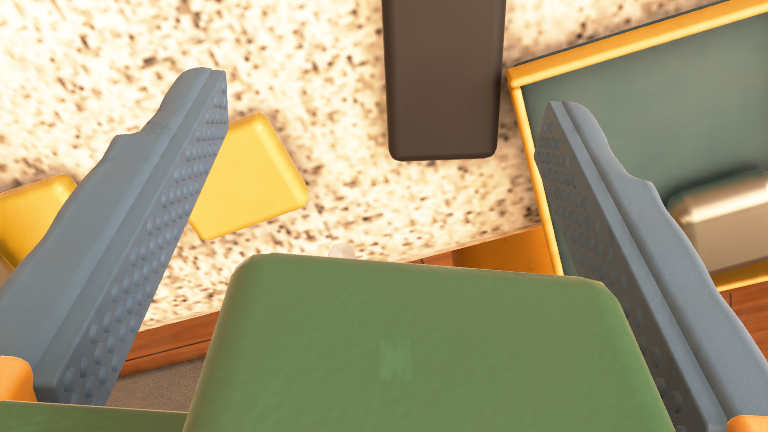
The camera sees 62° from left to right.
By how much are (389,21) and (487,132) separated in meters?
0.066

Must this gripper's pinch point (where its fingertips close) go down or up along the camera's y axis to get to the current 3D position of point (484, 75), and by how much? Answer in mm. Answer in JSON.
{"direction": "up", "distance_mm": 33}

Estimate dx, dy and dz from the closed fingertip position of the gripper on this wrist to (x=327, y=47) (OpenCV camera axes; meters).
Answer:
(-0.025, -0.046, 0.107)

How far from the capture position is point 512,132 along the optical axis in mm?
297

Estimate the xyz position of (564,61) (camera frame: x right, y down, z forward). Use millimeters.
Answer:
(72, -62, 256)

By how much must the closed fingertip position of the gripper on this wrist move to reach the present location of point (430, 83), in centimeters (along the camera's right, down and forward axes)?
(1.9, -3.0, 10.4)

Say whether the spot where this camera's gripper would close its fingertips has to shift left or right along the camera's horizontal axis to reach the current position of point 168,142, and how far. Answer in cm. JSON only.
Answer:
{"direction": "left", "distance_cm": 4.3}

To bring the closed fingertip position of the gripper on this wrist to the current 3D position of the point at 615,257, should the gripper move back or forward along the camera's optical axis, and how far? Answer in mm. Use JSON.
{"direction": "back", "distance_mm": 52}

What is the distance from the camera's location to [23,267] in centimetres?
9.3

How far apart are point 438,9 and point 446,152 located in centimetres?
6.5

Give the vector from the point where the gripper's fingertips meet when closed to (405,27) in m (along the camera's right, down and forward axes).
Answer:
(0.008, -0.049, 0.090)

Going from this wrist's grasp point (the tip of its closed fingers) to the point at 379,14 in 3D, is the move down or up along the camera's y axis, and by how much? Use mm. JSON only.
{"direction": "up", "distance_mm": 57}

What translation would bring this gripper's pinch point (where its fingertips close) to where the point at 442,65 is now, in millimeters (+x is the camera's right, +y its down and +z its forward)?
(24, -36, 99)

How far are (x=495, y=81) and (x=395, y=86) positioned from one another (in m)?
0.042

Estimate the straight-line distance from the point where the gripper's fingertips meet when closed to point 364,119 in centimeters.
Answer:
12.8

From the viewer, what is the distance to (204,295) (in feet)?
1.176

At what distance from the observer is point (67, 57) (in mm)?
277

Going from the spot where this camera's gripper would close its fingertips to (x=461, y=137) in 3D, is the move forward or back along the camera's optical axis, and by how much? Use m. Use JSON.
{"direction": "forward", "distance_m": 0.118}

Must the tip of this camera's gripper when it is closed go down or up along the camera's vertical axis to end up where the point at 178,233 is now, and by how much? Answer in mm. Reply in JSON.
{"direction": "down", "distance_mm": 30}

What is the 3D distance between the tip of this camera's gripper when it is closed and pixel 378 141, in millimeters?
133
